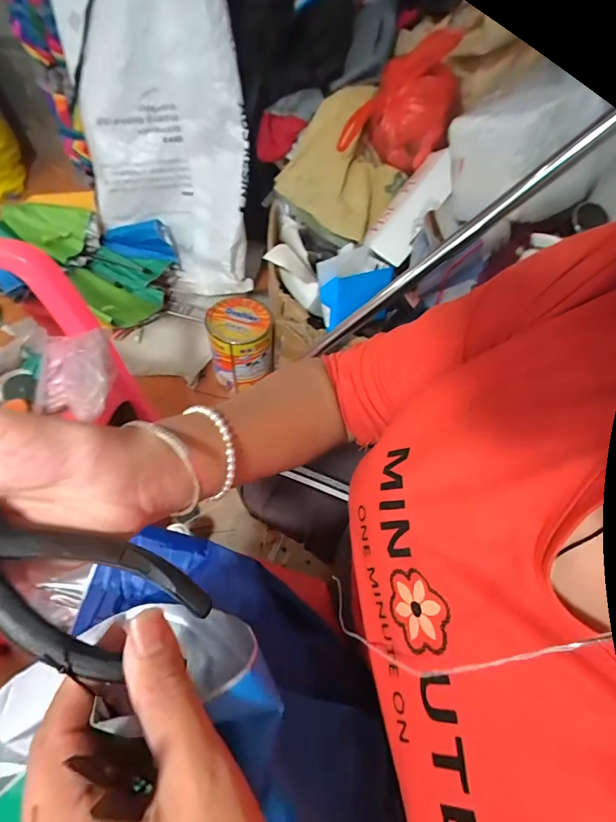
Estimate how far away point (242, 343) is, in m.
0.899
